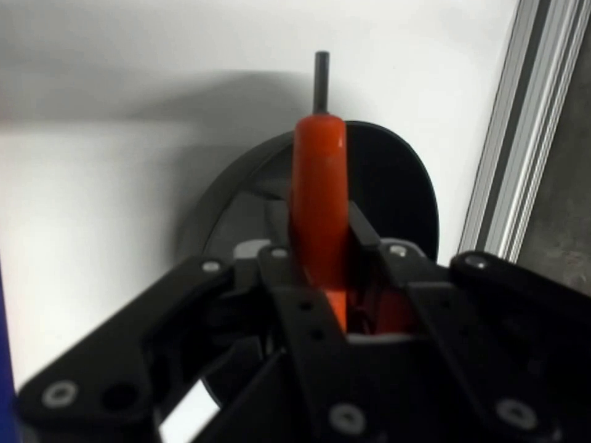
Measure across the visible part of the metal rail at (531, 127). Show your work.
Real size ~ 6.5 cm
Endpoints: (491, 116), (554, 134)
Size in pixels = sqrt((554 - 491)**2 + (134 - 116)**2) = 66 px
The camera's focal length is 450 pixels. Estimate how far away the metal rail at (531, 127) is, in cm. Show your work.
Distance = focal length * real size / size in pixels = 450 * 6.5 / 66 = 44.3 cm
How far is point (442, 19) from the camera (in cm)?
36.9
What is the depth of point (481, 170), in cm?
44.2
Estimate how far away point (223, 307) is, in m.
0.116
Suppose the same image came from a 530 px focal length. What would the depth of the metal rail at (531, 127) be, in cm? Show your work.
Distance = focal length * real size / size in pixels = 530 * 6.5 / 66 = 52.2 cm
